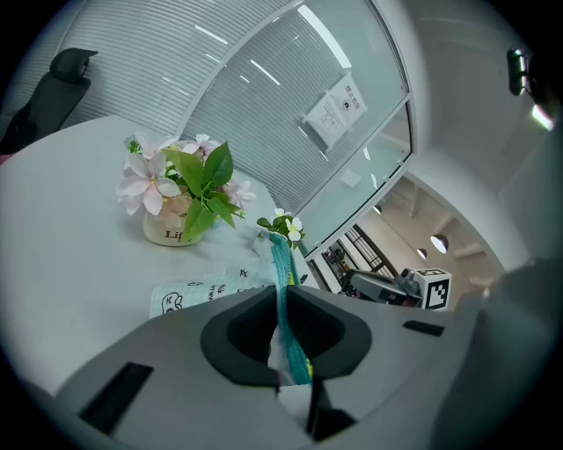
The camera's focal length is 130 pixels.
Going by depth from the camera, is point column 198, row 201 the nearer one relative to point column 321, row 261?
Yes

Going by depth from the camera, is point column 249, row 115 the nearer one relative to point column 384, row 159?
Yes

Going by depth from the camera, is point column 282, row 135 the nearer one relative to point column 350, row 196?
Yes

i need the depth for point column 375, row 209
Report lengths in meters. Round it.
4.6

